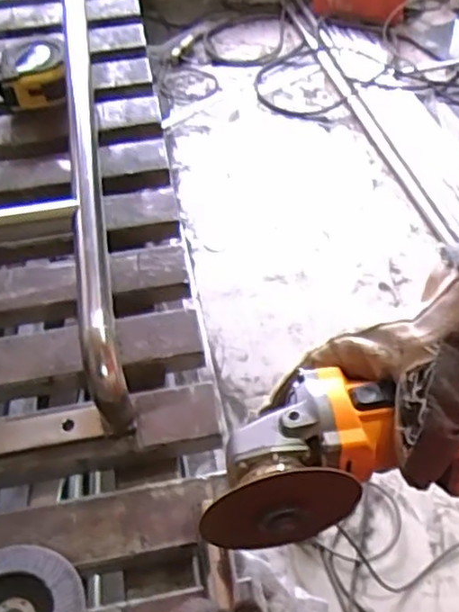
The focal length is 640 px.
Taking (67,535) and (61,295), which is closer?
(67,535)

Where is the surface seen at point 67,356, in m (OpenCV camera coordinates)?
(-0.130, 0.041, 0.519)

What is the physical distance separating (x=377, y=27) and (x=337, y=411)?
2.14 metres

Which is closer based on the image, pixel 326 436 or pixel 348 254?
pixel 326 436

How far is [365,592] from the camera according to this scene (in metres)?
1.16

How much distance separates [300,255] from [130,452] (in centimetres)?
123.4

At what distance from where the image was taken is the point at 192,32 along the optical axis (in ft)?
7.18

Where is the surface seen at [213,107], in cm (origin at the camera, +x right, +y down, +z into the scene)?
(-4.8, -61.2, 201.0)

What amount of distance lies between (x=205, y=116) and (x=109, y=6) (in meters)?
1.17

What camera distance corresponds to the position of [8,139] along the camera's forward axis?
0.69m

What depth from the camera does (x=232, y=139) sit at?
6.307 ft

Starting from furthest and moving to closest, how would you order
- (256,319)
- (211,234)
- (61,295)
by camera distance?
(211,234), (256,319), (61,295)

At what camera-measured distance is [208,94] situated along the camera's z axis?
2.05 meters

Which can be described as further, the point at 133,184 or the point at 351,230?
the point at 351,230

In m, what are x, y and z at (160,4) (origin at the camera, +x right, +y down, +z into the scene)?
(-0.232, -1.022, 2.223)

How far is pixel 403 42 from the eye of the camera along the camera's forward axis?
7.071 feet

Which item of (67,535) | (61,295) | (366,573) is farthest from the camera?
(366,573)

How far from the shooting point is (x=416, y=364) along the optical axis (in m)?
0.38

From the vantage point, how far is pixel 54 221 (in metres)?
0.52

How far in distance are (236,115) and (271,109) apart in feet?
0.37

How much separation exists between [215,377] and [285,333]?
20.6cm

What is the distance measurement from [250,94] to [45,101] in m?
1.43

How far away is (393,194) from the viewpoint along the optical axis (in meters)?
1.77
